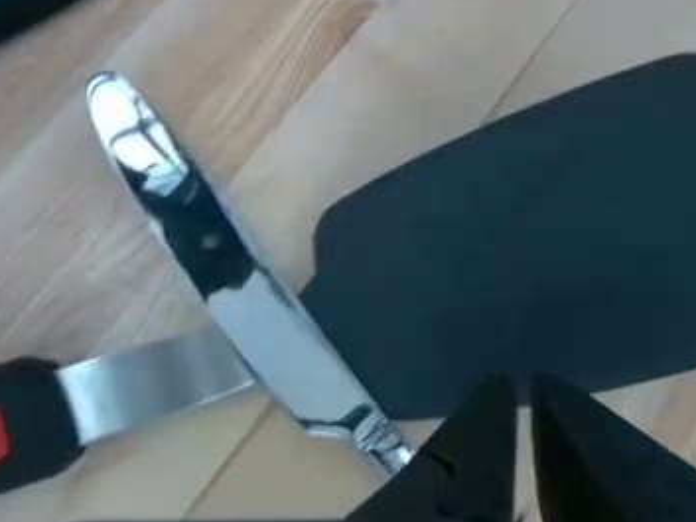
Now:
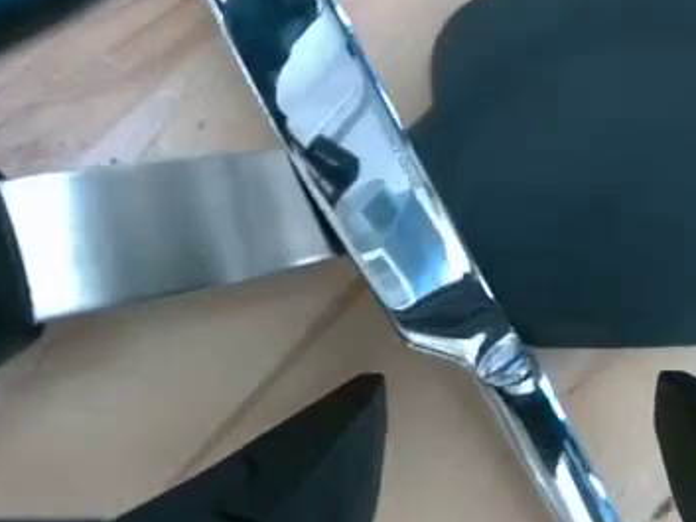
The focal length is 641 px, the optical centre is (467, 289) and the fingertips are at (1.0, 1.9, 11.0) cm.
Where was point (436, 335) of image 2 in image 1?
[327, 424]
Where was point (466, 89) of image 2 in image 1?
[338, 260]
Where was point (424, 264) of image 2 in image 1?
[317, 380]
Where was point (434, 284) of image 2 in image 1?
[325, 392]
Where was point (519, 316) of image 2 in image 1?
[388, 404]
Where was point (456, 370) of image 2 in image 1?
[340, 444]
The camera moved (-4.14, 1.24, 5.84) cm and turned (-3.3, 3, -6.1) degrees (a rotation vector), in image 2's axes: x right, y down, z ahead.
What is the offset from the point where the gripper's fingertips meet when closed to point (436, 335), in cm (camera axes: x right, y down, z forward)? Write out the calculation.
Match in image 1: (327, 424)
Lens distortion: small
With the camera's turn undone = (327, 424) rotated by (3.3, -3, 6.1) degrees = (281, 370)
Disparity in x = 281 − 436 = -155 px
Pixels from centre = 281 − 467 = -186 px
Depth = (focal length × move right − pixels from centre × move ahead) / disparity = (641 × (-4.14) − (-186) × 5.84) / (-155) = (-2653.74 − (-1086.24)) / (-155) = -1567.5 / (-155) = 10.1 cm
Right of the camera = (x − centre x) × depth / focal length = (436 − 467) × 10.1 / 641 = -0.5 cm
Down from the camera = (y − centre y) × depth / focal length = (335 − 289) × 10.1 / 641 = 0.7 cm
Offset = (right, down, depth) − fingertips = (-0.5, 0.7, 10.1) − (1.0, 1.9, 11.0) = (-1.5, -1.2, -0.9) cm
Between the fingers? maybe
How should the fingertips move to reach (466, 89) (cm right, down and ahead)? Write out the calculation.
Match in image 1: (338, 260)
Lens distortion: small
With the camera's turn undone = (338, 260) rotated by (3.3, -3, 6.1) degrees = (308, 207)
Disparity in x = 308 − 466 = -158 px
Pixels from centre = 308 − 467 = -159 px
Depth = (focal length × move right − pixels from centre × move ahead) / disparity = (641 × (-4.14) − (-159) × 5.84) / (-158) = (-2653.74 − (-928.56)) / (-158) = -1725.18 / (-158) = 10.9 cm
Right of the camera = (x − centre x) × depth / focal length = (466 − 467) × 10.9 / 641 = 0.0 cm
Down from the camera = (y − centre y) × depth / focal length = (89 − 289) × 10.9 / 641 = -3.4 cm
Offset = (right, down, depth) − fingertips = (0.0, -3.4, 10.9) − (1.0, 1.9, 11.0) = (-1.0, -5.3, -0.1) cm
Between the fingers? no
